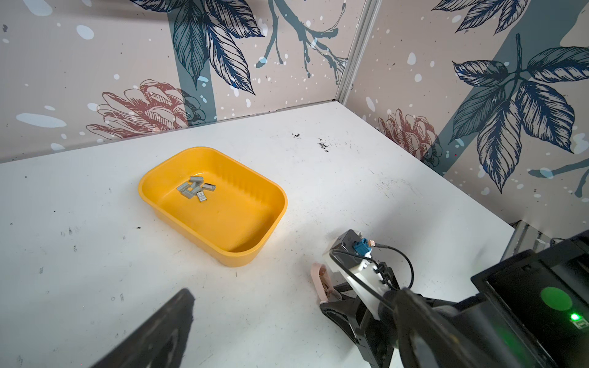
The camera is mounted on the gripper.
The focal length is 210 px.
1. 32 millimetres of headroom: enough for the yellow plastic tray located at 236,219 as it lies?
no
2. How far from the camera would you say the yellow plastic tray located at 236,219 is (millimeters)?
414 millimetres
